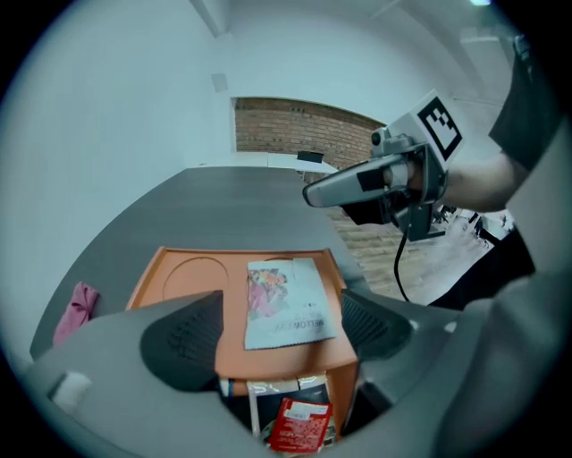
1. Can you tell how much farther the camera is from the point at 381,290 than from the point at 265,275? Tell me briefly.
Something like 82.7 cm.
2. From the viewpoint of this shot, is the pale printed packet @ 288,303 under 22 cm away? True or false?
true
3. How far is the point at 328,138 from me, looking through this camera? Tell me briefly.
Somewhere near 142.7 cm.
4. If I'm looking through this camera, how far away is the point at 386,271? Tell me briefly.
Approximately 112.5 cm.
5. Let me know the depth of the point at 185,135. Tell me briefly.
That's 67.4 cm.
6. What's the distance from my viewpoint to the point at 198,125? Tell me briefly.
Depth: 79.8 cm.
